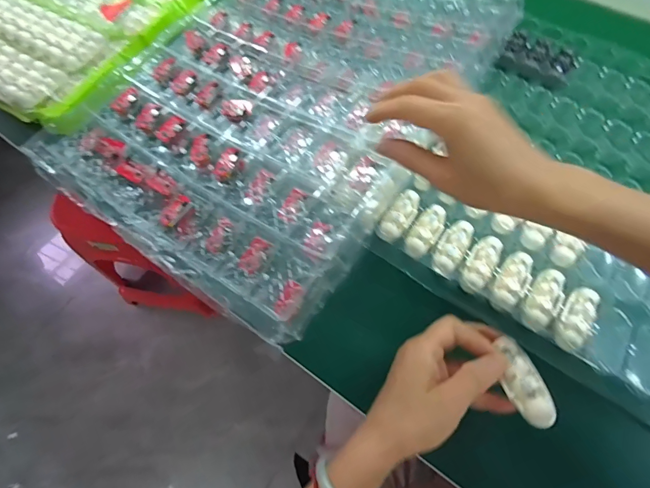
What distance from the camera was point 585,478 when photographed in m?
0.36

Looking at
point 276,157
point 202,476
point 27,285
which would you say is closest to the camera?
point 276,157

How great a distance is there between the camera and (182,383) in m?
1.11

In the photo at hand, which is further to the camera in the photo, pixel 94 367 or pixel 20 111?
pixel 94 367

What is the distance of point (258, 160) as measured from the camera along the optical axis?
0.40m

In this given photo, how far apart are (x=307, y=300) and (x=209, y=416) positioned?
950mm

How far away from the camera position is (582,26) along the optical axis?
563mm

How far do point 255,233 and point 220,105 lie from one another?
18.1 centimetres

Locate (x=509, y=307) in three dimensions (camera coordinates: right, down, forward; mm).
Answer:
(172, 58, 364)

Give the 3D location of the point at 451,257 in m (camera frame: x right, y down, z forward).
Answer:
(0.125, 0.013, 0.381)

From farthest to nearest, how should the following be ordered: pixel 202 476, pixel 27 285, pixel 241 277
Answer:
pixel 27 285
pixel 202 476
pixel 241 277

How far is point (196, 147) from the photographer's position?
40.8 centimetres

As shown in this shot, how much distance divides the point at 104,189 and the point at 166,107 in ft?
0.41

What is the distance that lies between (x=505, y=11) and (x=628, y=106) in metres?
0.18

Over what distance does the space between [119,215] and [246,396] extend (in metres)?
0.90

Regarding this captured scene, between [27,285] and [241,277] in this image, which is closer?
[241,277]

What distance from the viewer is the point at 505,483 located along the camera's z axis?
382 millimetres

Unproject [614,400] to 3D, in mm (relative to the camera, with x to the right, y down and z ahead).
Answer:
(252, 135, 350)

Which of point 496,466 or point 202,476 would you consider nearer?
point 496,466

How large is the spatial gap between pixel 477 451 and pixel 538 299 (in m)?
0.16

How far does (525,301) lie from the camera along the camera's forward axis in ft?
1.20

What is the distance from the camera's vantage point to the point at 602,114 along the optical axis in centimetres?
45.6

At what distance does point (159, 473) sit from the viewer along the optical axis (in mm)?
1021
